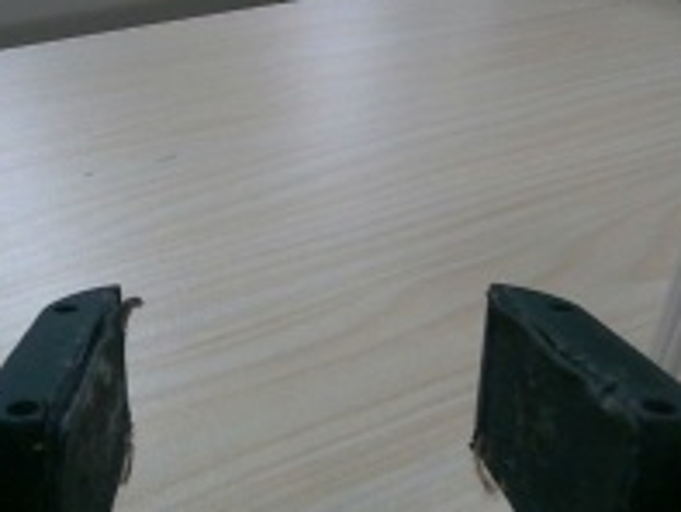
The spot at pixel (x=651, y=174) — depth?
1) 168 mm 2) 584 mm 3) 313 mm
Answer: 3) 313 mm
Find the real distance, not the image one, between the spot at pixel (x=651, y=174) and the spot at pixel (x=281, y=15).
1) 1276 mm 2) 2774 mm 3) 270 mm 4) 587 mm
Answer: 3) 270 mm
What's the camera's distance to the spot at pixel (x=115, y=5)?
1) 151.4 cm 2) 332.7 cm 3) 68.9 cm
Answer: 1) 151.4 cm
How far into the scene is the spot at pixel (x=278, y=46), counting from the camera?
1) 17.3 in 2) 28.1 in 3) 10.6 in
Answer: 1) 17.3 in
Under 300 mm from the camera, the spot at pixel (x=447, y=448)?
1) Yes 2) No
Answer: 1) Yes
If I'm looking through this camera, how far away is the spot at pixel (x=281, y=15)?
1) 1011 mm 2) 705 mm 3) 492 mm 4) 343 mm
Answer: 3) 492 mm
